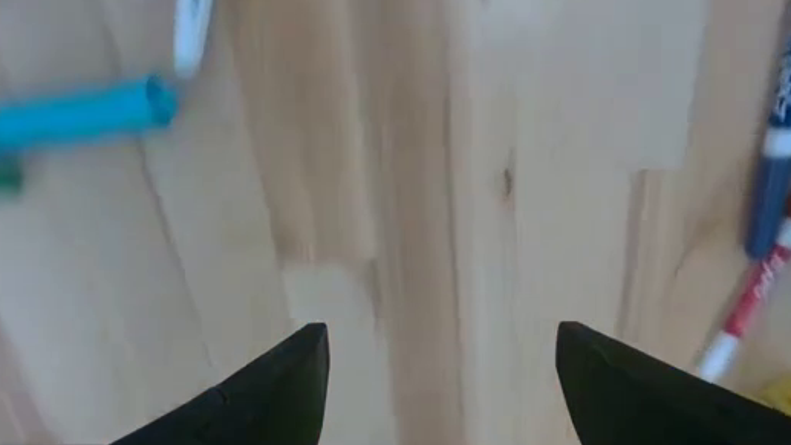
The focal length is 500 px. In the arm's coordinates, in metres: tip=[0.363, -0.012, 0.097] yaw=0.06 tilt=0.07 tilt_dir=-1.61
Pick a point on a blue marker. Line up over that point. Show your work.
Blue marker: pixel (785, 120)
Spot straight below the gripper: (421, 191)
Error right in the image ≈ 0.140 m
Error up in the image ≈ 0.031 m
Image right, in the arm's axes = (cos(yaw), sin(yaw)) = (cos(0.06), sin(0.06)) = (0.998, 0.060)
Image up, in the arm's axes = (-sin(yaw), cos(yaw)) = (-0.060, 0.998)
Move = error right * image right + error up * image up = 0.140 * (0.998, 0.060) + 0.031 * (-0.060, 0.998) = (0.138, 0.039) m
New position = tip + move = (0.363, -0.012) + (0.138, 0.039) = (0.501, 0.027) m
Length of the move = sqrt(0.138^2 + 0.039^2) = 0.143 m
Lined up to begin with (within 0.02 m)? 0.143 >= 0.02, so no
